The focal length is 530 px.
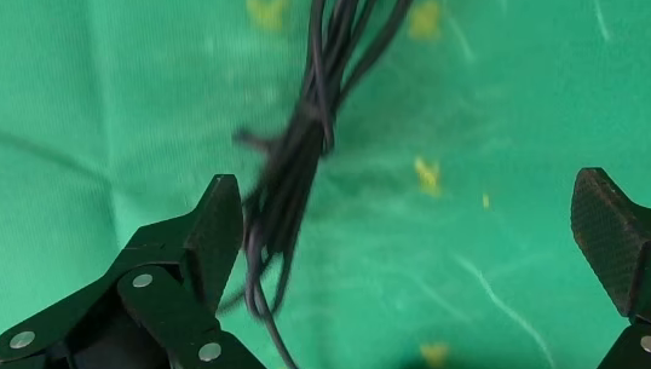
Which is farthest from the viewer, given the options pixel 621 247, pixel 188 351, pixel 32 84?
pixel 32 84

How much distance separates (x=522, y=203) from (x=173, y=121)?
0.456 ft

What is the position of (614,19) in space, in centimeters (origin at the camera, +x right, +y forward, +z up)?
(11.5, 19.8, 6.6)

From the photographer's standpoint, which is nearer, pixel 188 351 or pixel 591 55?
pixel 188 351

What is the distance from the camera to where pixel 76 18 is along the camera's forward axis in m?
0.176

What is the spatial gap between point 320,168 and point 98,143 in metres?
0.076

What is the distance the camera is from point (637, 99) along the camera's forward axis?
0.207 metres

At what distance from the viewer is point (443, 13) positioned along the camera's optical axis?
0.189 meters

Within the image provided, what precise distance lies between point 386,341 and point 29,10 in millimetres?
176

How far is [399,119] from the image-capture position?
0.197m

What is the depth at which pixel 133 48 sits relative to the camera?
18.0cm

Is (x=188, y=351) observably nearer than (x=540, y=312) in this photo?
Yes

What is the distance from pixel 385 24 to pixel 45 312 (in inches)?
5.45

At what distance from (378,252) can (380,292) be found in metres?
0.017

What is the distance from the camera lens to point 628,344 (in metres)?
0.079

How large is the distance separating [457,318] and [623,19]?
0.460 feet

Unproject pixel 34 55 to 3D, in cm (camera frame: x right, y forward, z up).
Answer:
(-9.4, 17.7, 4.2)

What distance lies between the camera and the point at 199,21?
180 mm

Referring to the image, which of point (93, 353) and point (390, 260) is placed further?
point (390, 260)

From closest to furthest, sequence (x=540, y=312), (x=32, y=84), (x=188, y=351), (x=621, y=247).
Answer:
1. (x=188, y=351)
2. (x=621, y=247)
3. (x=32, y=84)
4. (x=540, y=312)

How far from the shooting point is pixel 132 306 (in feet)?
0.318

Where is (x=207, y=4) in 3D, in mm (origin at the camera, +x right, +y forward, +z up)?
(-39, 179, 61)

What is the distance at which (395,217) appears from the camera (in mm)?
207
